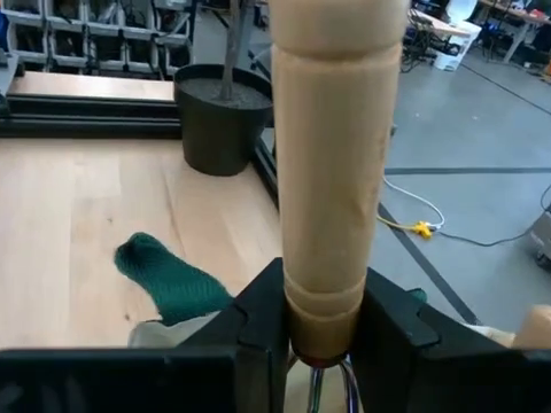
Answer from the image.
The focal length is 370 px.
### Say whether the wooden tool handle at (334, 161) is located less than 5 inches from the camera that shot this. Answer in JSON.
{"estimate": true}

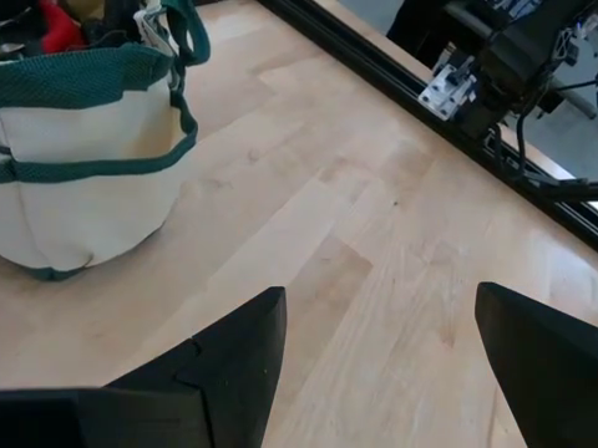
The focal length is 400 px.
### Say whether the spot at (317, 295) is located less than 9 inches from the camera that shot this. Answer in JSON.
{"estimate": false}

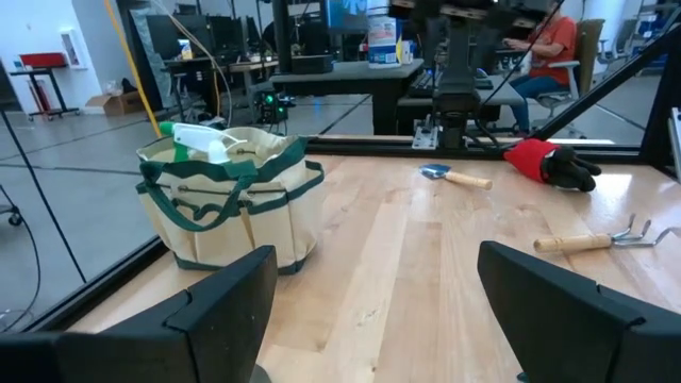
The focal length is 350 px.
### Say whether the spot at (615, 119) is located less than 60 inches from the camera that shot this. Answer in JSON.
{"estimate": false}

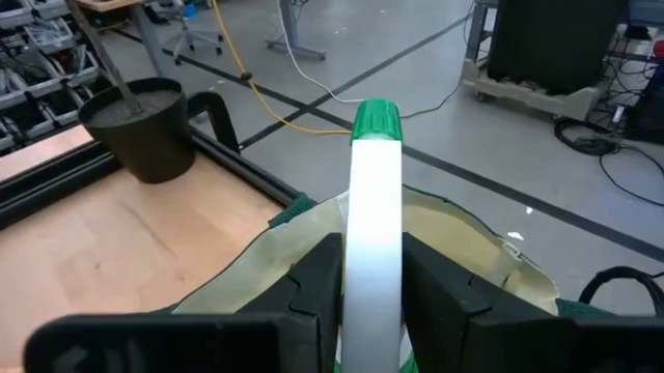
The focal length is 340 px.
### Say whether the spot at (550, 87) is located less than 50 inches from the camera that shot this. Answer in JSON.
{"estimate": false}

